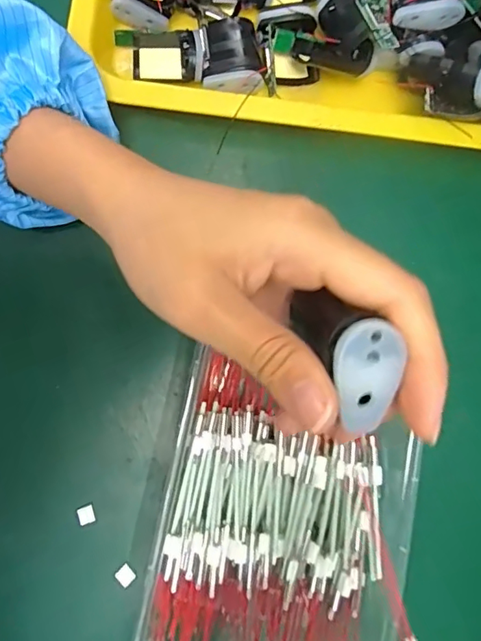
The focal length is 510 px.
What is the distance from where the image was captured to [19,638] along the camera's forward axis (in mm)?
297

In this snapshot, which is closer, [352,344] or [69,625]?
[352,344]

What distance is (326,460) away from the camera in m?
0.285

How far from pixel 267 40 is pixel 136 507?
0.909ft

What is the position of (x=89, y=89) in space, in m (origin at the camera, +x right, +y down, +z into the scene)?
(-0.080, -0.123, 0.245)

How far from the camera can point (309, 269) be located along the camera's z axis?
0.547ft

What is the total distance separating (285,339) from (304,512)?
0.141 m

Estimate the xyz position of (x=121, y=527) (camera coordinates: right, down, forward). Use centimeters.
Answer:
(-6.7, 10.6, 30.3)

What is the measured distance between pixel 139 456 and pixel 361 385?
0.175 metres

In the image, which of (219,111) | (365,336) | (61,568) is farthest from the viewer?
(61,568)

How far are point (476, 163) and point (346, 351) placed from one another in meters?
0.230

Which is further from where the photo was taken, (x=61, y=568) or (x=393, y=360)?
(x=61, y=568)

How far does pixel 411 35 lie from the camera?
27.1cm

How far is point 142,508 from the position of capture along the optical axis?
304mm

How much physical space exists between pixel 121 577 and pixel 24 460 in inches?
3.15

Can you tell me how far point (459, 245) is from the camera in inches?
13.65

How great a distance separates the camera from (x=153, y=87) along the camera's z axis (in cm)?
26.5

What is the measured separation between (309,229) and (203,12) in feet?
0.652

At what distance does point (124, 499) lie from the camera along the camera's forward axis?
30.3 cm

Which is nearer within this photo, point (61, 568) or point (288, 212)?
point (288, 212)

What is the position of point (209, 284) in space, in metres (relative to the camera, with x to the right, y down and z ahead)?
(-0.011, -0.014, 0.169)

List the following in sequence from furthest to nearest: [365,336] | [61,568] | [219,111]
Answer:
[61,568], [219,111], [365,336]

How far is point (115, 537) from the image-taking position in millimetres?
303
